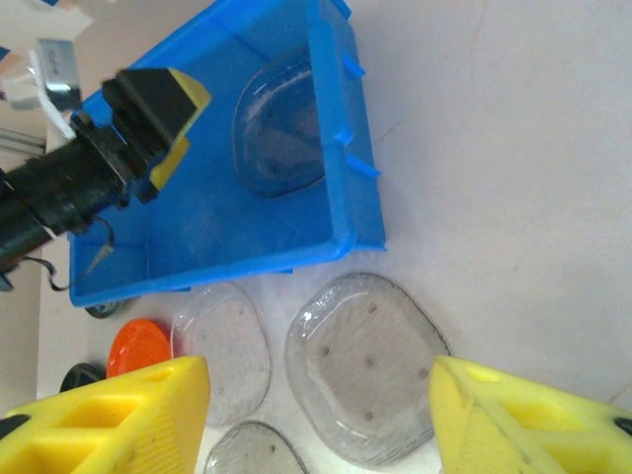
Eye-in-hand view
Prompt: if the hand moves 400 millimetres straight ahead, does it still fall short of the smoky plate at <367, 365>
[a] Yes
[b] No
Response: b

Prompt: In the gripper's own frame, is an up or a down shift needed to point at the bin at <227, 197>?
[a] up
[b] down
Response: b

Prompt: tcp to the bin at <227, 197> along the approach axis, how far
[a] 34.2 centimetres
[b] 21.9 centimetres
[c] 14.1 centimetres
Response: a

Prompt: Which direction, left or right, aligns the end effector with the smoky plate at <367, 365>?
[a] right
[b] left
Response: a

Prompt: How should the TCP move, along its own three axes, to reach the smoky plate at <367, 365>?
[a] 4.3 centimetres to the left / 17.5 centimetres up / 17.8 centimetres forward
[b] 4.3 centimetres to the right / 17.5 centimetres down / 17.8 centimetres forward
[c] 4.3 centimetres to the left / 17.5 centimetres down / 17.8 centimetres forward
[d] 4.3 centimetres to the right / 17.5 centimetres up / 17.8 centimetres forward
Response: b

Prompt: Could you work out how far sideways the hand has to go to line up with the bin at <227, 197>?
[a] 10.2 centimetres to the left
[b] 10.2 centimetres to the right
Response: a

